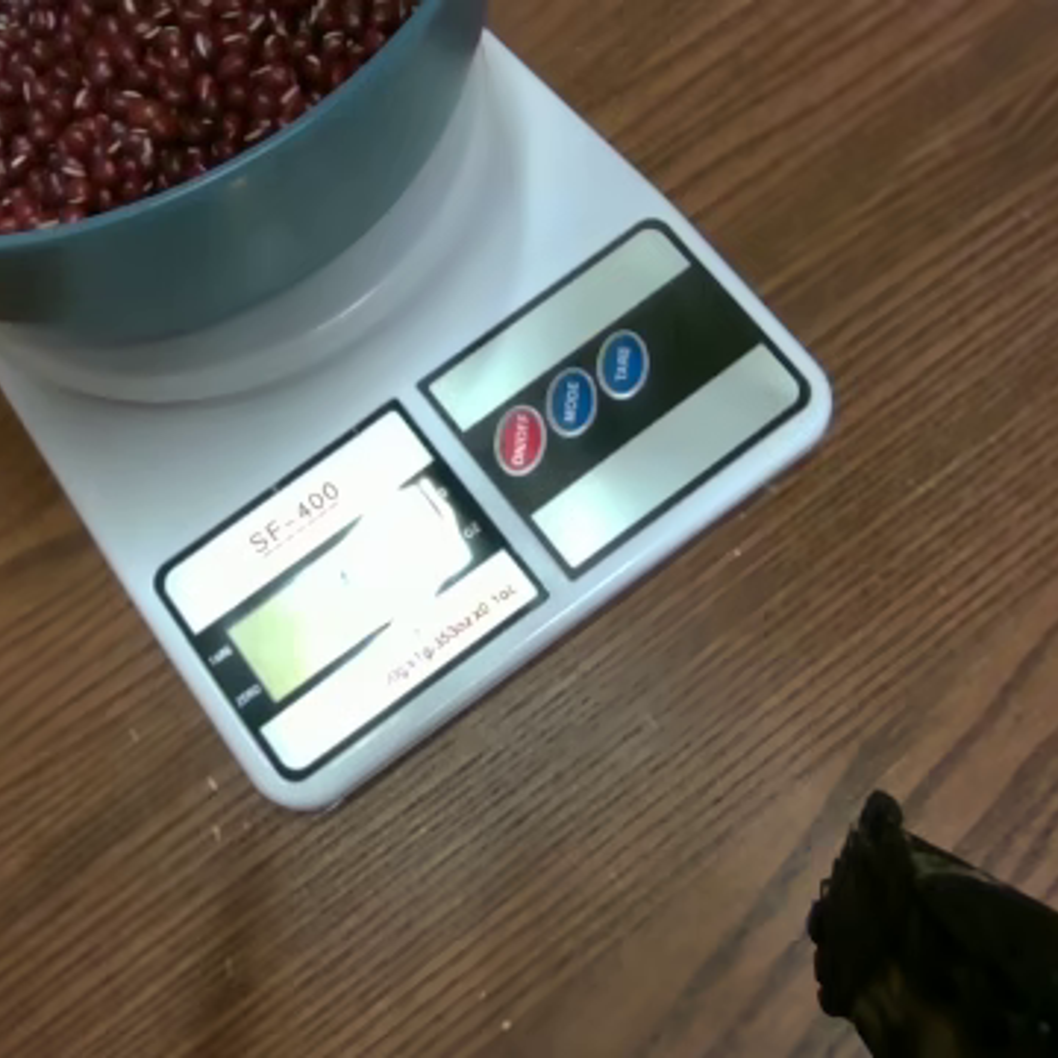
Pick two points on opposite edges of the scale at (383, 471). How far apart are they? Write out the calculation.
Physical span ≈ 15.2 cm
Edges: (120, 581), (672, 206)
Span in the image = √((672 − 120)² + (581 − 206)²) = 667 px
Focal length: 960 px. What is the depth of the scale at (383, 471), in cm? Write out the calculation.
Depth = focal length × physical span / span in the image = 960 × 15.2 / 667 = 21.9 cm
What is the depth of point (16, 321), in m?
0.181
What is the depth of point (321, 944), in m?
0.201
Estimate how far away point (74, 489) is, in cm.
22.0
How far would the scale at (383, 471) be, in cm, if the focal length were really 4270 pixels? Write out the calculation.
Depth = focal length × physical span / span in the image = 4270 × 15.2 / 667 = 97.3 cm
